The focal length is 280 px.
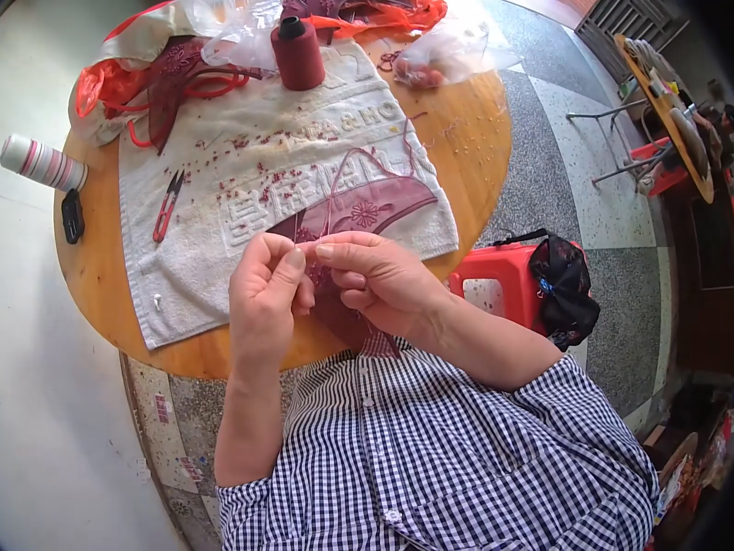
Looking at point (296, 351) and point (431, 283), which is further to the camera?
point (296, 351)

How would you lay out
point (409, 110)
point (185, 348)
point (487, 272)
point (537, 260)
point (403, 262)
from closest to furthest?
point (403, 262) → point (185, 348) → point (409, 110) → point (537, 260) → point (487, 272)

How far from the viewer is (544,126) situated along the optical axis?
3.813 feet

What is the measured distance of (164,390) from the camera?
90.8 cm

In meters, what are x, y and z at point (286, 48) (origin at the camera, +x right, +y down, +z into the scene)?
(-0.092, -0.283, 0.257)

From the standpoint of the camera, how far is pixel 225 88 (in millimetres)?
312

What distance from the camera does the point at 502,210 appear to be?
1.103m

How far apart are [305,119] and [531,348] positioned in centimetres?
37.8

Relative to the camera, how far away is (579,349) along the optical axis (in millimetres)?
1134

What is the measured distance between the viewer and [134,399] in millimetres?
886

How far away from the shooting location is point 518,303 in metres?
0.622

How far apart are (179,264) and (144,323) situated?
0.108 meters

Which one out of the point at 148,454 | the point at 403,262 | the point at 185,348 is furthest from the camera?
the point at 148,454

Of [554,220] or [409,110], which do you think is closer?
[409,110]

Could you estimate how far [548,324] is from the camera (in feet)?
1.834

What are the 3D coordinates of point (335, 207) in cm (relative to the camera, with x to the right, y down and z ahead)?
(-3.6, -7.8, 31.7)

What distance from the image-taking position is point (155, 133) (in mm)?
294

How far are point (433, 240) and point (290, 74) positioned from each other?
289mm

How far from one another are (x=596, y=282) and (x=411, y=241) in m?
1.380

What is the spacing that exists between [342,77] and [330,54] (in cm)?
6.2

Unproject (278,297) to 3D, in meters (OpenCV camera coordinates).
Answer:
(-0.063, 0.016, 0.195)

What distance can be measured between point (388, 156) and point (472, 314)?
21.0 centimetres

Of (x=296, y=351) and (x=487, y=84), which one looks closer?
(x=296, y=351)
